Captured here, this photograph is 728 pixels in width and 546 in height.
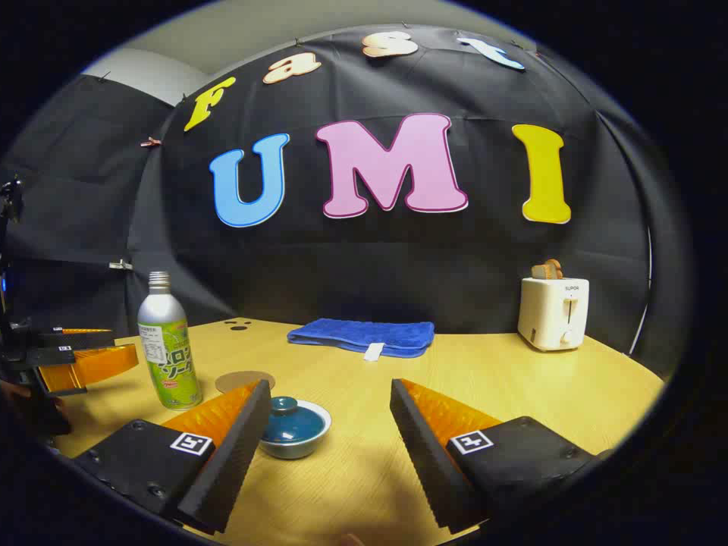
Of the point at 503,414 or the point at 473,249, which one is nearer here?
the point at 503,414

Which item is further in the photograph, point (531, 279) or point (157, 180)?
point (157, 180)

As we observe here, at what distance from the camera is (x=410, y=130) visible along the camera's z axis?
51.4 centimetres

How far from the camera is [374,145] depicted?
1.814 feet

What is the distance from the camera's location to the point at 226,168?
2.306 ft

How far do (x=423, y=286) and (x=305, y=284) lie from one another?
0.339 metres

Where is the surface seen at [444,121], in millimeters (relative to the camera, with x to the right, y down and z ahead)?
(219, -432, 482)

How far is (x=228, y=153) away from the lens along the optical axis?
689 millimetres

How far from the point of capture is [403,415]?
0.347 ft

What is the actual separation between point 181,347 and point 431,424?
25.0 cm

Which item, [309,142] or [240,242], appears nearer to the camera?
[309,142]

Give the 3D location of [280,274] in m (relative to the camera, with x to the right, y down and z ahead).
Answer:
(-0.256, 0.003, 0.720)

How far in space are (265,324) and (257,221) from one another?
1.293 ft

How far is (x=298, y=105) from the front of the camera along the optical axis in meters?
0.589

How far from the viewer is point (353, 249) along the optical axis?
0.635 m

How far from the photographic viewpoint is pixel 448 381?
12.85 inches

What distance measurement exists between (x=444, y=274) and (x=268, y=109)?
0.833 meters

